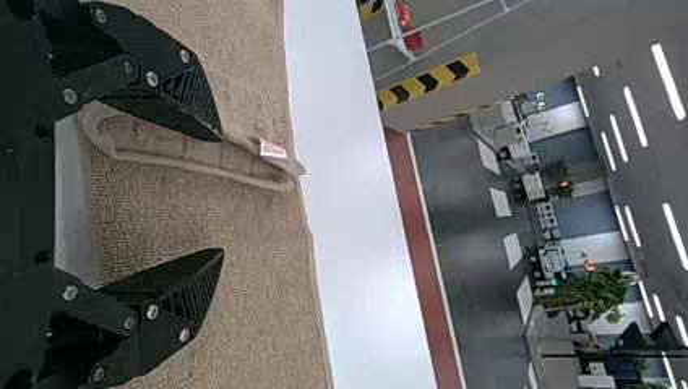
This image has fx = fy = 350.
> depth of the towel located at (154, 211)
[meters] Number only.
0.196
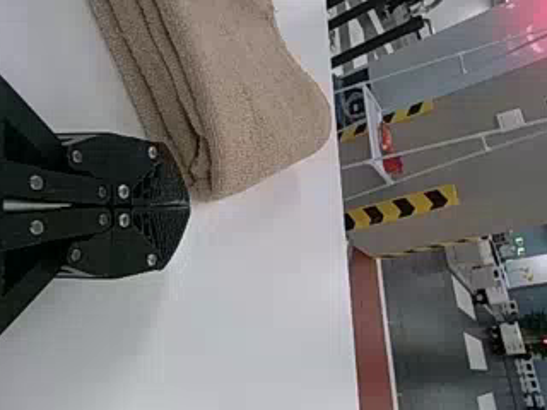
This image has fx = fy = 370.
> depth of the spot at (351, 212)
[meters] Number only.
2.303
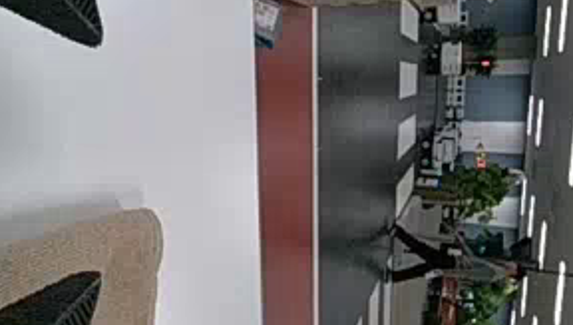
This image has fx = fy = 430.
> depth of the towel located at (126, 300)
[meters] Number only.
0.312
